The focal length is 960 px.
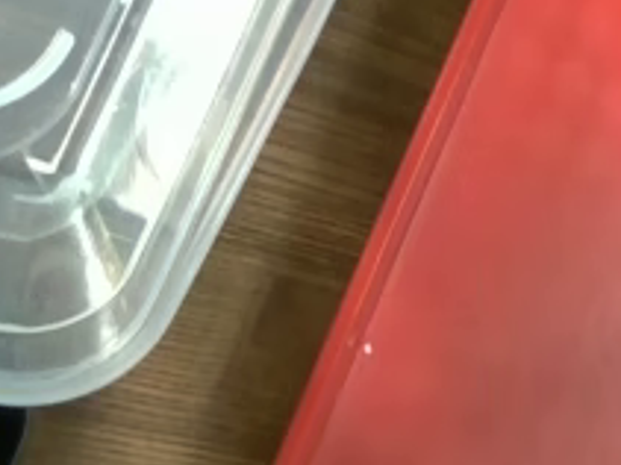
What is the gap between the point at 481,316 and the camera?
0.281 m

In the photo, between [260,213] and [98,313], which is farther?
[260,213]

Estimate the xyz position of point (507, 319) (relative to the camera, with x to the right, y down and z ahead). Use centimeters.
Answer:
(5.9, 2.6, 28.4)

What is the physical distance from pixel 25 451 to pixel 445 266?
11.9 cm

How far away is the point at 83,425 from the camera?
260 mm

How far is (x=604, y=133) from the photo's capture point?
0.909 feet

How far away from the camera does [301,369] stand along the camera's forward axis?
0.272 meters

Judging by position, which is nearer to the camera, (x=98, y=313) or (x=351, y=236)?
(x=98, y=313)

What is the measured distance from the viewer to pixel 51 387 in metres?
0.143

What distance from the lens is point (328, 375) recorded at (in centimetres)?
27.3

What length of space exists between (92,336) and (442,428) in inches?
6.48

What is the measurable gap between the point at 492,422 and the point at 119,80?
14.8cm

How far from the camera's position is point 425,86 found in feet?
0.857

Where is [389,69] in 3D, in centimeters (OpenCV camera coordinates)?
(2.2, -4.4, 25.7)

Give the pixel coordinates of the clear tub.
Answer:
(172, 225)

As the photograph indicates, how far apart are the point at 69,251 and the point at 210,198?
0.102 metres

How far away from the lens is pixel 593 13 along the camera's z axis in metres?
0.267
